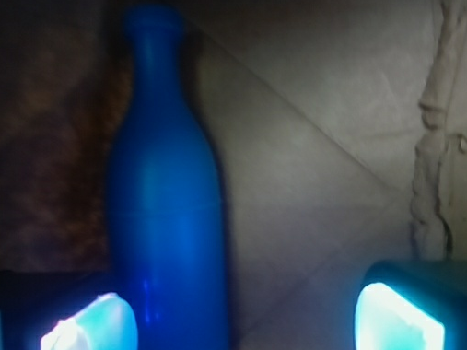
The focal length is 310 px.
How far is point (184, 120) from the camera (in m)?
0.089
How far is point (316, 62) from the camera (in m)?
0.086
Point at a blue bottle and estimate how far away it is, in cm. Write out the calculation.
Location: (163, 201)
Opposite edges: (106, 206), (220, 199)
Apparent span = sqrt((220 - 106)^2 + (206 - 199)^2) = 114 px
Actual span ≈ 3.3 cm
Distance = focal length * actual span / apparent span = 310 * 3.3 / 114 = 9.0 cm
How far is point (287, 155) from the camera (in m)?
0.092
